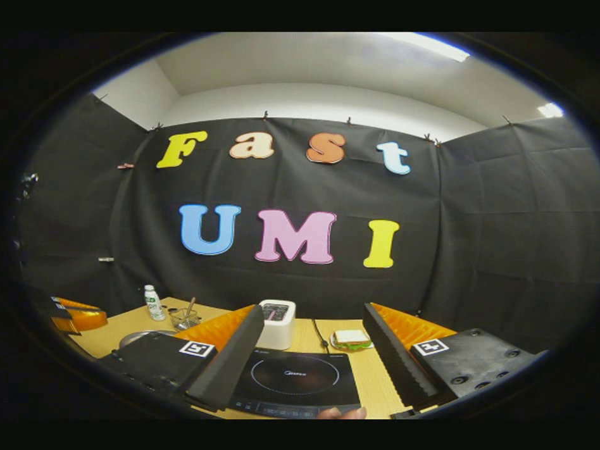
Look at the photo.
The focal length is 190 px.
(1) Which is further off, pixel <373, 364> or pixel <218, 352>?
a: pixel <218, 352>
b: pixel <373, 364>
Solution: b
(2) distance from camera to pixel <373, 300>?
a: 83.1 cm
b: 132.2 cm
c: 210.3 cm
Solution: a
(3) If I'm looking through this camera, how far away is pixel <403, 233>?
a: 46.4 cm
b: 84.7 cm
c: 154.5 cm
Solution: b
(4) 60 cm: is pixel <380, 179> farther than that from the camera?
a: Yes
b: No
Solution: a
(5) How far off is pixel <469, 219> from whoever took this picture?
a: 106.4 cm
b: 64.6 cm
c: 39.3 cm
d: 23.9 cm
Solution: b
